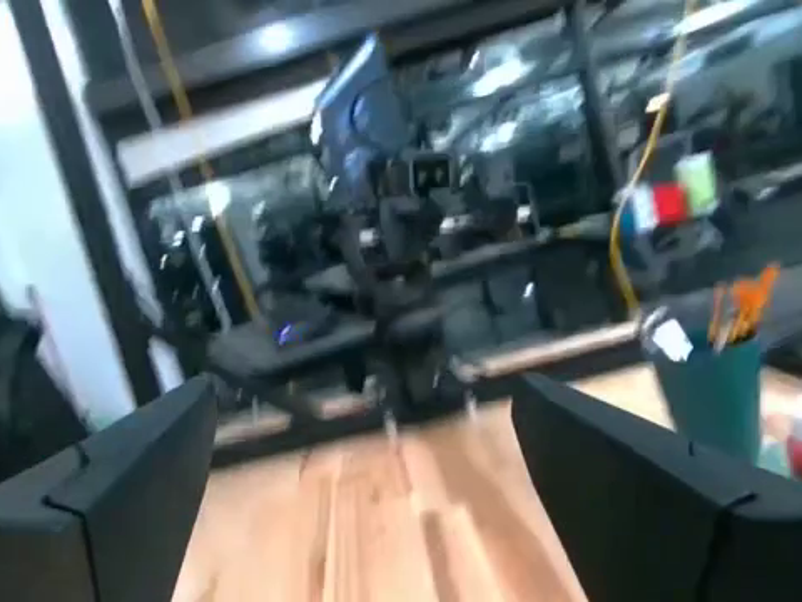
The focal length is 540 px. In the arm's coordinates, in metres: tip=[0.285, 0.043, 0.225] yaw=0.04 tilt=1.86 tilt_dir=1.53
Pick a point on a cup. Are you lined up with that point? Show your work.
Cup: at (714, 398)
Spot straight below the gripper: below the picture
Error right in the picture ≈ 0.259 m
Error up in the picture ≈ 0.304 m
Picture right, in the arm's axes = (cos(yaw), sin(yaw)) = (cos(0.04), sin(0.04)) = (0.999, 0.040)
Picture up, in the arm's axes = (-sin(yaw), cos(yaw)) = (-0.040, 0.999)
Move = error right × picture right + error up × picture up = 0.259 × (0.999, 0.040) + 0.304 × (-0.040, 0.999) = (0.247, 0.314) m
Goal = tip + move = (0.285, 0.043) + (0.247, 0.314) = (0.532, 0.357) m
Distance to move = √(0.247² + 0.314²) = 0.400 m
Lined up (within 0.02 m)? 0.400 ≥ 0.02, so no
